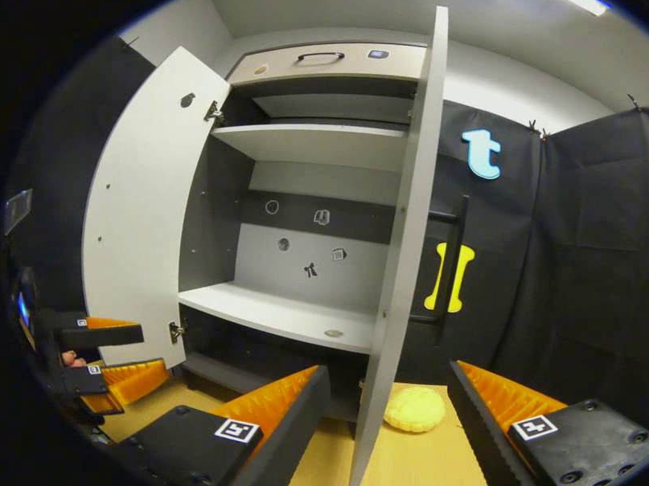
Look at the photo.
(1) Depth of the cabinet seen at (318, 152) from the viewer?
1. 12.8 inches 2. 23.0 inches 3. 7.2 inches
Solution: 2. 23.0 inches
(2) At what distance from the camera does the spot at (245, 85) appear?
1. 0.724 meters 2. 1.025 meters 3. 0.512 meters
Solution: 3. 0.512 meters
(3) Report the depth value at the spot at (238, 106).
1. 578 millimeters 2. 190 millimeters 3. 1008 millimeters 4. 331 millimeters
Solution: 1. 578 millimeters
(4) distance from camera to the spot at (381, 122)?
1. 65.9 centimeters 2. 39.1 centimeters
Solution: 1. 65.9 centimeters
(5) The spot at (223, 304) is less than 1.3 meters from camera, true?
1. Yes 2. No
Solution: 1. Yes
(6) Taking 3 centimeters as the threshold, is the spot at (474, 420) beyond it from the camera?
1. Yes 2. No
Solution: 1. Yes
